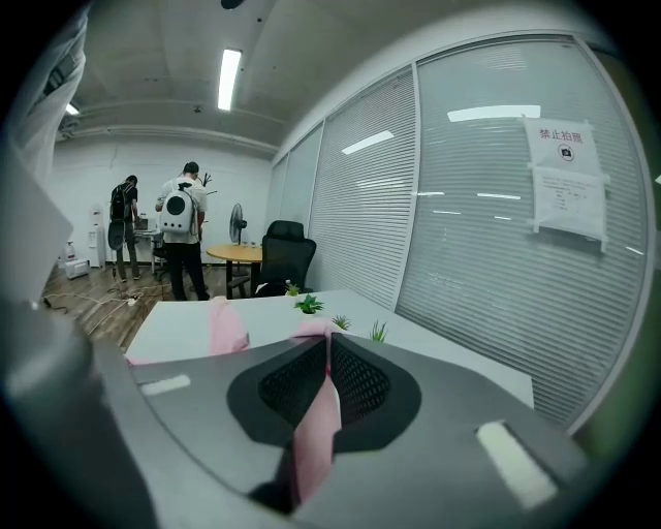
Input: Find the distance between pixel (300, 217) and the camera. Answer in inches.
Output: 70.9 in
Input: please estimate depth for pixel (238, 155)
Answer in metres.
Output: 2.775 m
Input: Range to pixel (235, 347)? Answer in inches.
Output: 12.8 in
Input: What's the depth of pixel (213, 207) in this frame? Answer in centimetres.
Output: 271.6 cm
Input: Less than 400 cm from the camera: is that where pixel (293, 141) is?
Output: Yep
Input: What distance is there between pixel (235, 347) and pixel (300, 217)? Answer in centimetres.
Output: 164.3 cm
